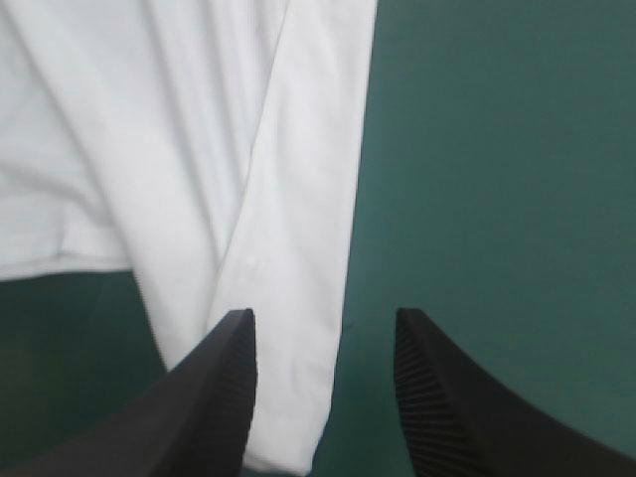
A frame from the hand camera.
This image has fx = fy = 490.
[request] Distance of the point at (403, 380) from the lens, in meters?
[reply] 0.110 meters
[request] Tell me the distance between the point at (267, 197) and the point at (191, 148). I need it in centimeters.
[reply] 6.4 centimeters
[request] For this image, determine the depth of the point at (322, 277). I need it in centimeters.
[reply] 29.1 centimeters
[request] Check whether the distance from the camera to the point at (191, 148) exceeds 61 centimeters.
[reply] nope
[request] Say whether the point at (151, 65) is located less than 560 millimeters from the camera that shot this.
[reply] yep
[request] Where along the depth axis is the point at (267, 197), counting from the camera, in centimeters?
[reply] 31.0 centimeters
